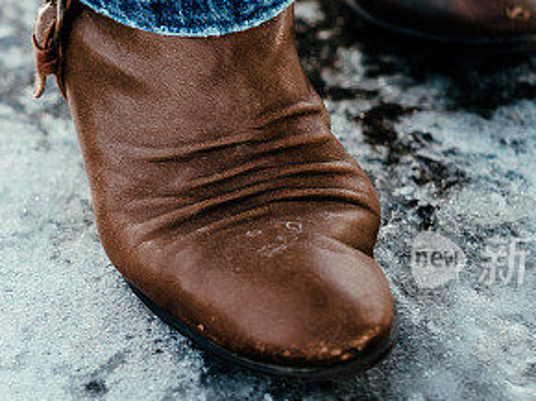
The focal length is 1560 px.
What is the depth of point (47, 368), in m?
0.675
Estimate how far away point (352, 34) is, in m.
0.882
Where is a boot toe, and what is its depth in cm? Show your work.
Position in the image: (283, 303)
Edge pixels: (135, 285), (392, 311)
Apparent size = √((392 - 135)² + (311 - 285)²) = 258 px
Real size ≈ 10.7 cm
Depth = focal length × real size / apparent size = 1560 × 10.7 / 258 = 64.7 cm
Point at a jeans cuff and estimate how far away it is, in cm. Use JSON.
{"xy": [185, 0], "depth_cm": 66.9}
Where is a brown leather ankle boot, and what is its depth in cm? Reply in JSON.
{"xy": [224, 191], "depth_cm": 68.7}
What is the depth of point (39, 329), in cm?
69.4
